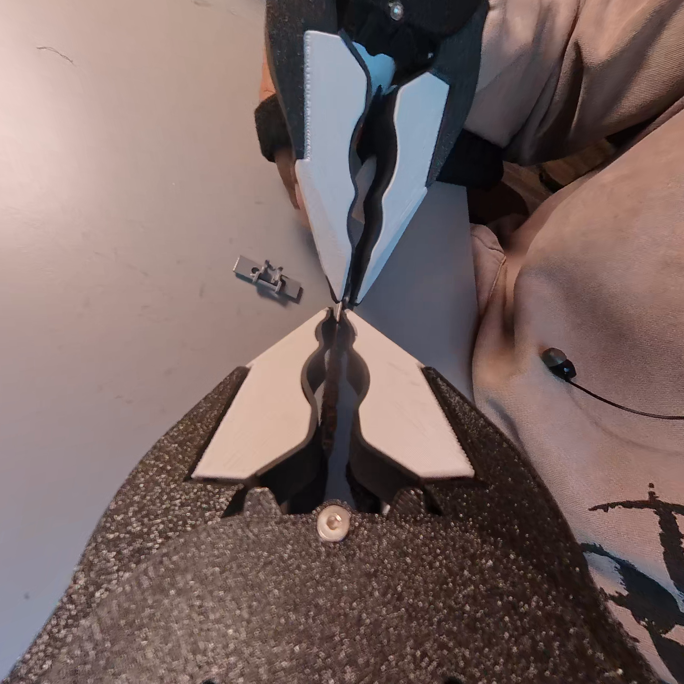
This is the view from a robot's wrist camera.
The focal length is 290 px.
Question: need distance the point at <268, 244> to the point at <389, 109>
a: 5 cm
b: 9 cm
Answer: b

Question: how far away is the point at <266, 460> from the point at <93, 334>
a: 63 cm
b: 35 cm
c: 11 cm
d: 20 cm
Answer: c

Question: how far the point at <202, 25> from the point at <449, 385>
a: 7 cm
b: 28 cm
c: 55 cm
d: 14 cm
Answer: b

